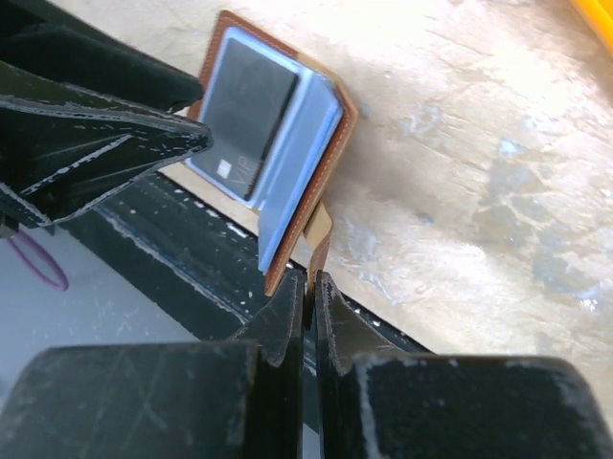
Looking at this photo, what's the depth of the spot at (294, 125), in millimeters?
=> Looks like 209 millimeters.
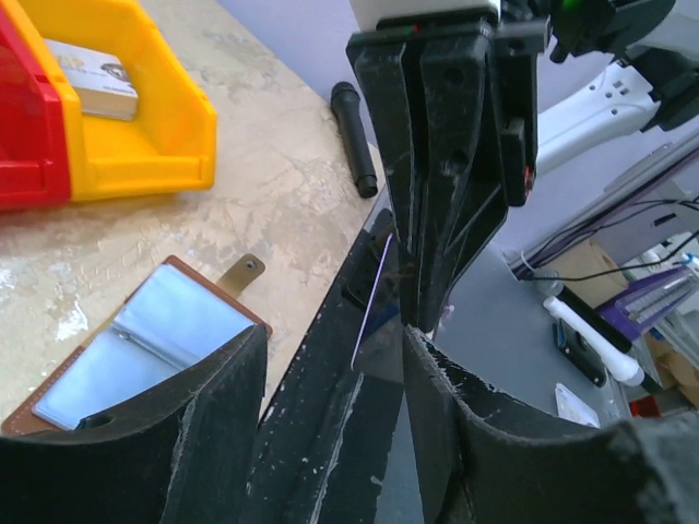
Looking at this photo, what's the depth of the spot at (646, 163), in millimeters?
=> Looks like 643 millimeters.
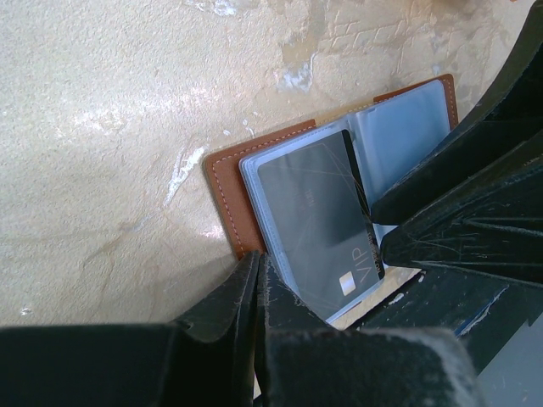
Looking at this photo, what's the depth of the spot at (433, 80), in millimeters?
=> Looks like 208 millimeters.
